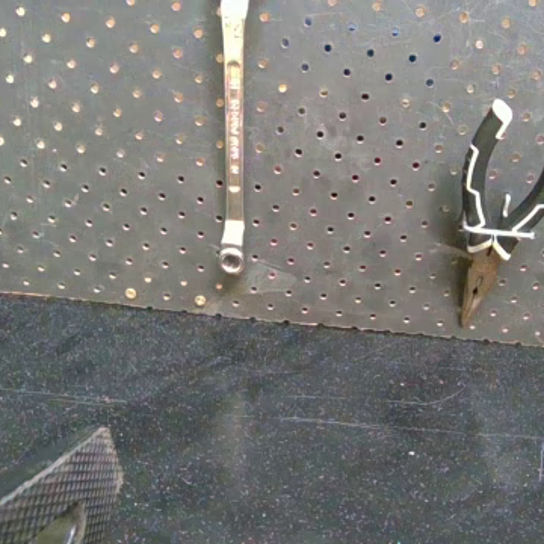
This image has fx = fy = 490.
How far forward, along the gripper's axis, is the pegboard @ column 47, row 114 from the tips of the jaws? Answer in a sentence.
In the gripper's forward direction, the gap from the tips to the pegboard @ column 47, row 114 measures 24.1 cm.
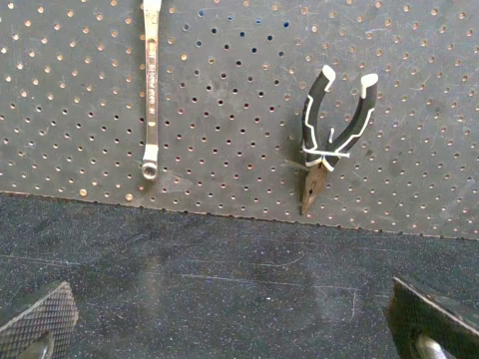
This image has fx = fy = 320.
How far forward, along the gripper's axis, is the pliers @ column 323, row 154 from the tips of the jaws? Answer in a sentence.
In the gripper's forward direction, the gap from the tips to the pliers @ column 323, row 154 measures 22.4 cm.
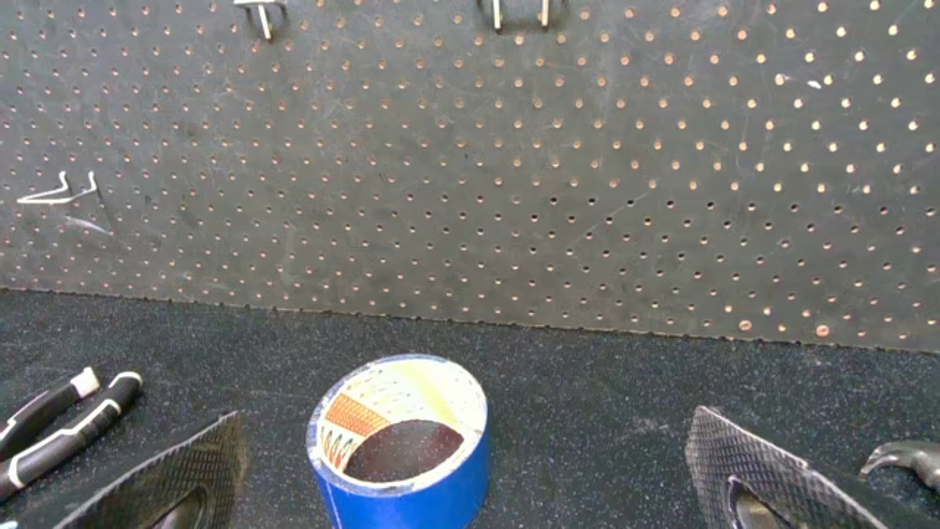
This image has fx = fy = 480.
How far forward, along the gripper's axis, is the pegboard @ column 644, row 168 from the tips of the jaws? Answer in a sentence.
In the gripper's forward direction, the gap from the tips to the pegboard @ column 644, row 168 measures 23.7 cm.
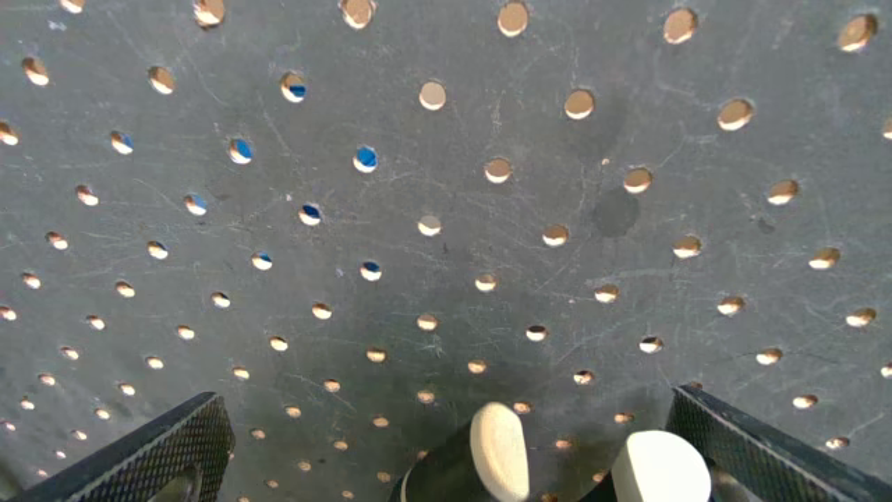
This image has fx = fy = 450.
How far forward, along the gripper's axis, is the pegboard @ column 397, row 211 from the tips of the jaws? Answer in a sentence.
In the gripper's forward direction, the gap from the tips to the pegboard @ column 397, row 211 measures 1.8 cm.
